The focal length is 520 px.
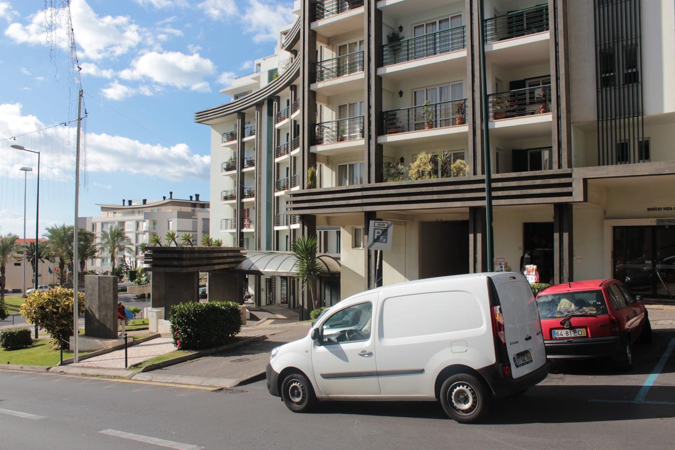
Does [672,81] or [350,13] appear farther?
[350,13]

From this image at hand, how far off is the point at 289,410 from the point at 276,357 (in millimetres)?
821

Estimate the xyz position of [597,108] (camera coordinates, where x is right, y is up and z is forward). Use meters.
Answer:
(8.42, 3.77, 16.80)

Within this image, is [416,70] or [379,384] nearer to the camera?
[379,384]

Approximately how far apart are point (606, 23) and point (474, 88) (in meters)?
4.48

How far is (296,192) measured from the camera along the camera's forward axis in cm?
2184

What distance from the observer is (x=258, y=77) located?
47250 mm

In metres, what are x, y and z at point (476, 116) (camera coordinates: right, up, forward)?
(4.80, 3.72, 17.89)

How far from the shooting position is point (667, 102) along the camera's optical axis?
15836 mm

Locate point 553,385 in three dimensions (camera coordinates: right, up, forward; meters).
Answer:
(3.50, -2.59, 8.41)

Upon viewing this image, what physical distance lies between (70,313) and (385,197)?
1225 centimetres

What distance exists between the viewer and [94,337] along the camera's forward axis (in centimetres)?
1827

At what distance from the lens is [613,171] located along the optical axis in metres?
15.0

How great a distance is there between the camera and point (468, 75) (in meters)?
18.1

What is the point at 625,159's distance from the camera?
17109 millimetres

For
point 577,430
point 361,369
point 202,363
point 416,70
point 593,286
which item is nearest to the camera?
point 577,430

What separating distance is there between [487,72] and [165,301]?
1807cm

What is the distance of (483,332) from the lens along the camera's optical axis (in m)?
6.31

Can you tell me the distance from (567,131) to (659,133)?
340 centimetres

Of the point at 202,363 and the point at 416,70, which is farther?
the point at 416,70

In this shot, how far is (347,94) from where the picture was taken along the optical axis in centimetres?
2356

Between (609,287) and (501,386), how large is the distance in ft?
15.5

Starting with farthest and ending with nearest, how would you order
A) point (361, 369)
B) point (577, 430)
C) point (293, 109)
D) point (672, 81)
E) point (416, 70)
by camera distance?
point (293, 109) > point (416, 70) > point (672, 81) > point (361, 369) > point (577, 430)
